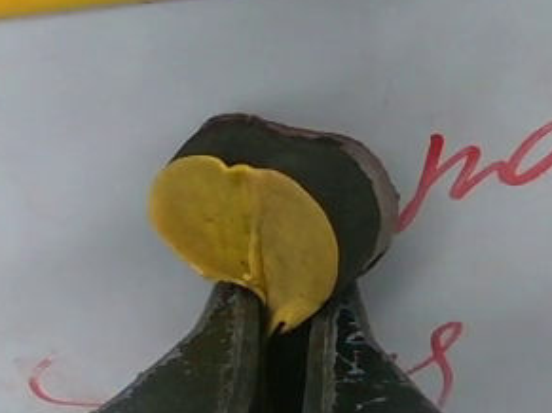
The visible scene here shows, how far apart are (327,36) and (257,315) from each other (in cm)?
4.5

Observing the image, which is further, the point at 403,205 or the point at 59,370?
the point at 59,370

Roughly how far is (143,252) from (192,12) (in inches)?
2.09

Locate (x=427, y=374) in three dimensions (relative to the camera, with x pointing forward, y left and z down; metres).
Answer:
(0.189, -0.036, 0.039)

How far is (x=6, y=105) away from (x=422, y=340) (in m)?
0.10

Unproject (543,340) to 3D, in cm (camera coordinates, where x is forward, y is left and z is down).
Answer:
(18.0, -6.0, 3.0)

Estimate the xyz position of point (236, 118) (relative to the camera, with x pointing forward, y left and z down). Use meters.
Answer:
(0.135, 0.006, -0.015)

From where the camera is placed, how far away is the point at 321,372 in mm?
94

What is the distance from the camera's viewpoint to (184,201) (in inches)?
5.05

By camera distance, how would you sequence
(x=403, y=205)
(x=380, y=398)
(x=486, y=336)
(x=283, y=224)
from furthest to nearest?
(x=486, y=336) → (x=403, y=205) → (x=283, y=224) → (x=380, y=398)

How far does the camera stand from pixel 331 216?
4.73 inches

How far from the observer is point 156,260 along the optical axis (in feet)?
0.53

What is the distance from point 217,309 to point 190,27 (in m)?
0.04

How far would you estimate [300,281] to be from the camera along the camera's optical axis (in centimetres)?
12.3

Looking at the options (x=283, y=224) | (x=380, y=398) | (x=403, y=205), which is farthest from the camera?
(x=403, y=205)

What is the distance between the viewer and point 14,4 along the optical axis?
0.13m

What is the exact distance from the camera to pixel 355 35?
12.8 cm

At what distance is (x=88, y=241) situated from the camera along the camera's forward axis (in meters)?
0.16

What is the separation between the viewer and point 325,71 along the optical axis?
5.22 inches

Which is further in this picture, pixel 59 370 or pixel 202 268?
pixel 59 370

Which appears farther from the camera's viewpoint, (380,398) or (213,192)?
(213,192)
